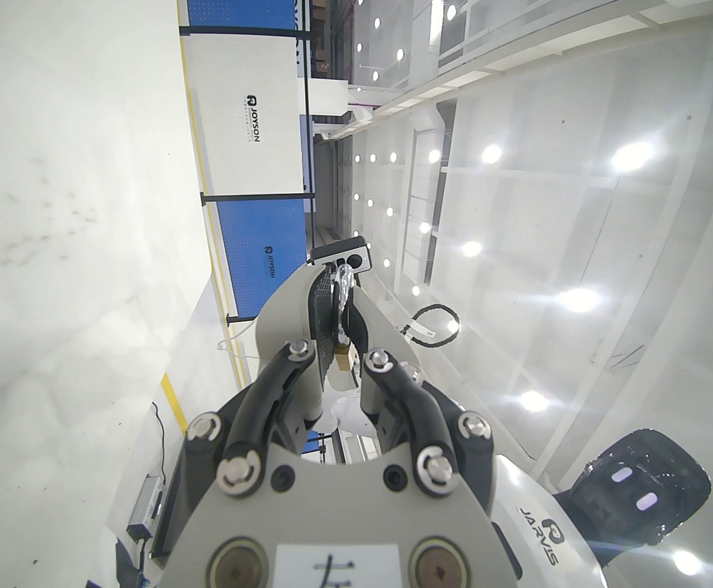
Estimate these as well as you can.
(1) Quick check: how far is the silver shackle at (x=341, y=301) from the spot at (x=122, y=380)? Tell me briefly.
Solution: Approximately 0.29m.
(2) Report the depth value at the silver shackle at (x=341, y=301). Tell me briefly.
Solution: The camera is 0.12m from the silver shackle at (x=341, y=301).
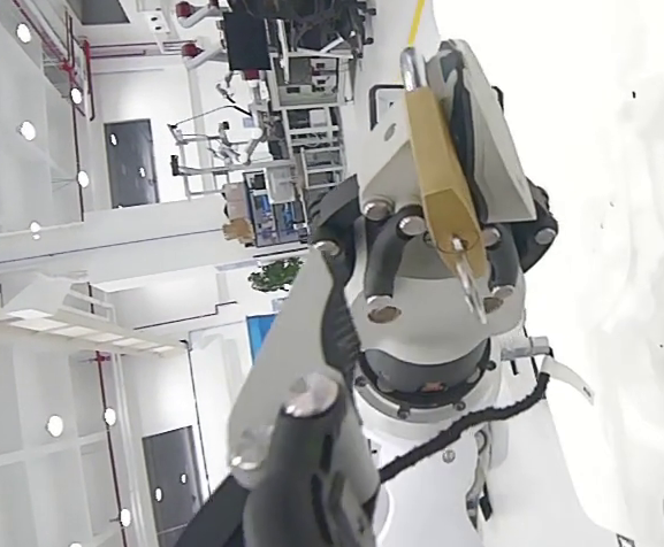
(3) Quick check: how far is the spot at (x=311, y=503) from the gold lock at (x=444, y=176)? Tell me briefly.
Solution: Approximately 0.08m.
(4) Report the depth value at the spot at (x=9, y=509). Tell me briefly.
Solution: The camera is 4.98m from the spot at (x=9, y=509).
